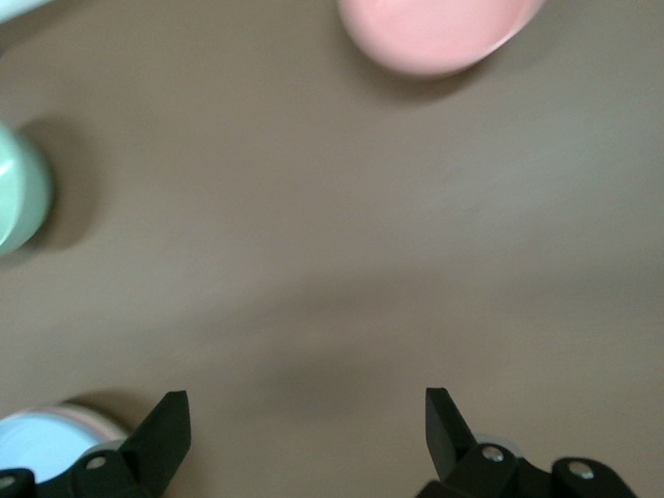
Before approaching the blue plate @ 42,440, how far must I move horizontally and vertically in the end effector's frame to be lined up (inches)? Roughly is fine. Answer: Move the gripper 10 in left and 5 in down.
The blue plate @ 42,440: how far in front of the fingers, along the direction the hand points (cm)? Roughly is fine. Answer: Close to 18 cm.
